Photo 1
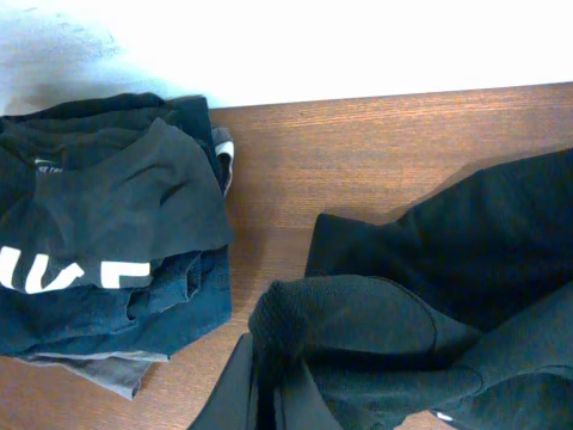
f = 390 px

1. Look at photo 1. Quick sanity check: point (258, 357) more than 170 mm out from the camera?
no
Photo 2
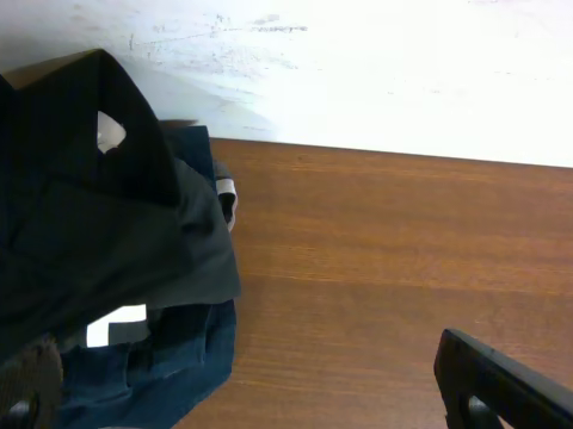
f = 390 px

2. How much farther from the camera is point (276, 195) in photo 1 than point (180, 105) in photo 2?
72 mm
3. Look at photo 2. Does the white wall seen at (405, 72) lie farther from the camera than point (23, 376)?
yes
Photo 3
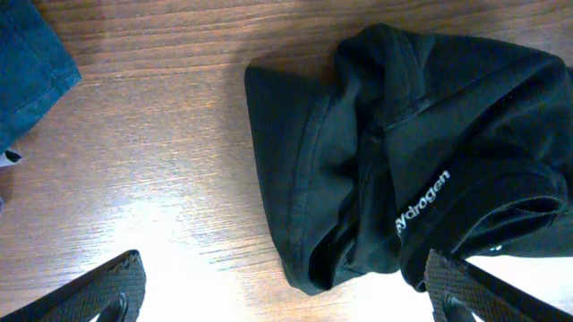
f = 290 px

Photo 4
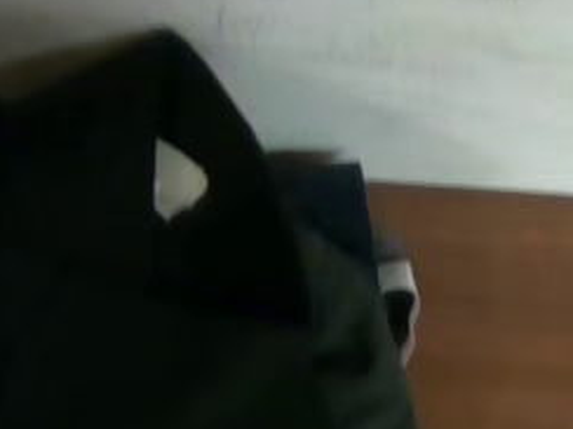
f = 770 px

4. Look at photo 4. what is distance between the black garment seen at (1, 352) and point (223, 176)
101 mm
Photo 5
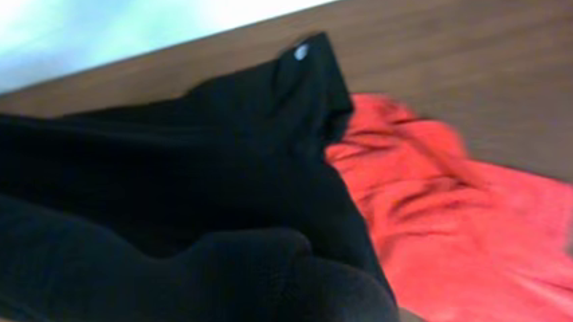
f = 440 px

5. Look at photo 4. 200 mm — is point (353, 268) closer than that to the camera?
no
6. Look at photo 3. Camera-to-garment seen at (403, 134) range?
165 mm
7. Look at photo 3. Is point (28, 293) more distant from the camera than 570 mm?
no
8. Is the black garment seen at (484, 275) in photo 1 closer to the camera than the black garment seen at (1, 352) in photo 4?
no
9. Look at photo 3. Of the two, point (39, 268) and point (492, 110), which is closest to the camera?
point (492, 110)
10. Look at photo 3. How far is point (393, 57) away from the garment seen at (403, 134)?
43 mm
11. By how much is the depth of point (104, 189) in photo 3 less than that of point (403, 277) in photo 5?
232 mm
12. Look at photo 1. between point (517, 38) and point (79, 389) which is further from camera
point (79, 389)
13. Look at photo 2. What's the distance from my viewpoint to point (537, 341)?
413 mm
